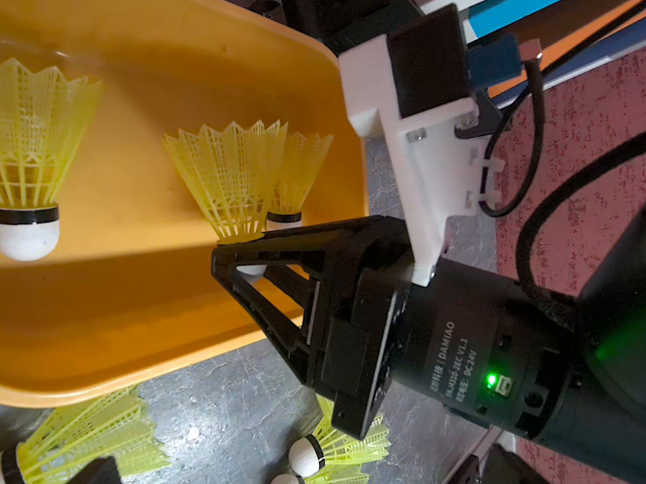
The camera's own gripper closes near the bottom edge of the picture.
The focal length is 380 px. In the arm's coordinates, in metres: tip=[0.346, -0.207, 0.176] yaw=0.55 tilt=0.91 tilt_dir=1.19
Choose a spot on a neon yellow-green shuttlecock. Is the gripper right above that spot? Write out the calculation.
Neon yellow-green shuttlecock: pixel (106, 426)
Where the gripper would land: (140, 387)
Error right in the picture ≈ -0.008 m
Error up in the picture ≈ -0.019 m
Picture right, in the arm's axes = (cos(yaw), sin(yaw)) = (cos(0.55), sin(0.55)) = (0.853, 0.523)
Picture up, in the arm's axes = (-sin(yaw), cos(yaw)) = (-0.523, 0.853)
Move = error right × picture right + error up × picture up = -0.008 × (0.853, 0.523) + (-0.019) × (-0.523, 0.853) = (0.003, -0.020) m
Target = tip + move = (0.346, -0.207) + (0.003, -0.020) = (0.349, -0.227) m
Distance to move = √(0.003² + (-0.020)²) = 0.02022 m
Lined up (within 0.02 m)? 0.02022 ≥ 0.02, so no
